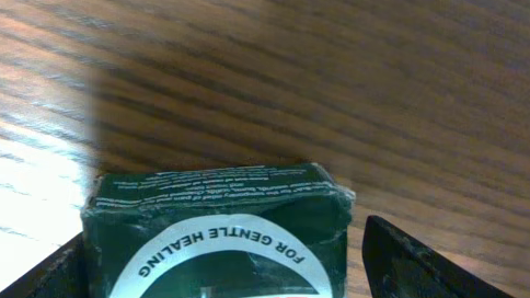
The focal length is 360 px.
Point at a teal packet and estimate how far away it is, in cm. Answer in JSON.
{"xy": [216, 242], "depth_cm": 7.6}
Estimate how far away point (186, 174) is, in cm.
9.7
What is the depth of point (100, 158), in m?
0.10
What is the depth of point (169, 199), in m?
0.08
